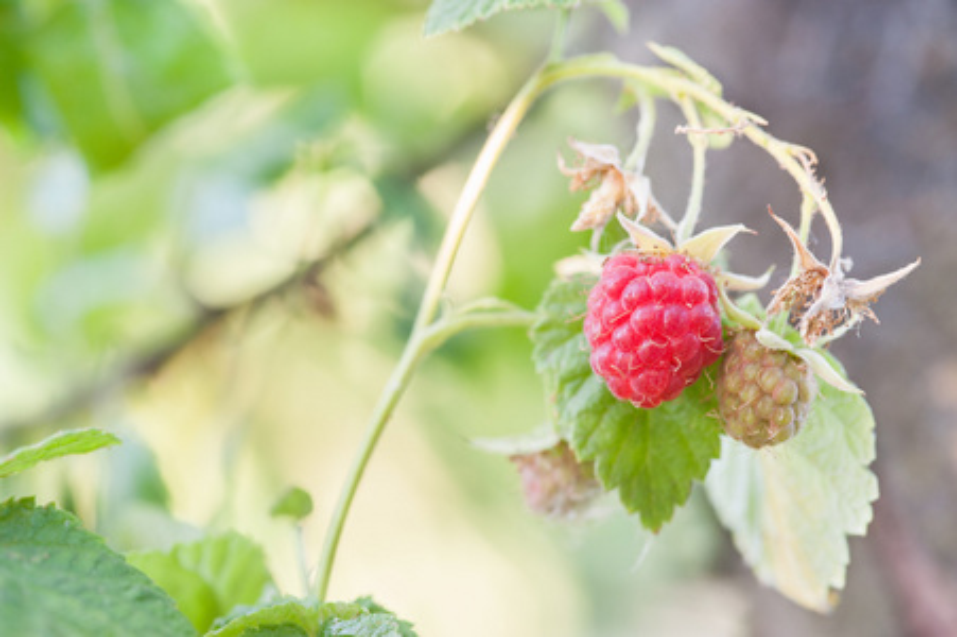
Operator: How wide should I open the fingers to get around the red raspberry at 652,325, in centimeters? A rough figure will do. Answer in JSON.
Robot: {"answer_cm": 2}
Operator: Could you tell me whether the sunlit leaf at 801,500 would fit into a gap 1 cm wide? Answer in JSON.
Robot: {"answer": false}
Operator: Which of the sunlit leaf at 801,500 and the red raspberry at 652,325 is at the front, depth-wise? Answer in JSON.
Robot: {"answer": "red raspberry"}
